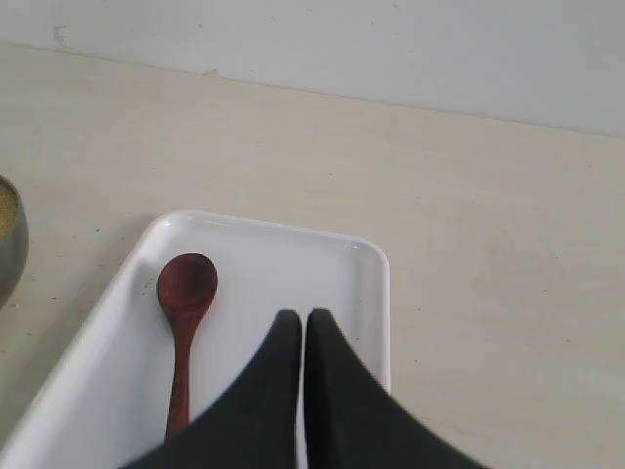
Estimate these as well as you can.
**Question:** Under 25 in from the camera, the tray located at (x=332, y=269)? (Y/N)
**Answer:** Y

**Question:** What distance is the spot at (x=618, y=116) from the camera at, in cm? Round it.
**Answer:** 65 cm

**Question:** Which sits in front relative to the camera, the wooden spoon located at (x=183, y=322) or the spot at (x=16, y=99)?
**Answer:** the wooden spoon located at (x=183, y=322)

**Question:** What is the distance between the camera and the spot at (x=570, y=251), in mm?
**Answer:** 439 mm

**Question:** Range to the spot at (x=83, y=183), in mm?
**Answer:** 449 mm

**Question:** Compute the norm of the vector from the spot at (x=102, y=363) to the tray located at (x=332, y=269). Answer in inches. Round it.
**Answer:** 7 in

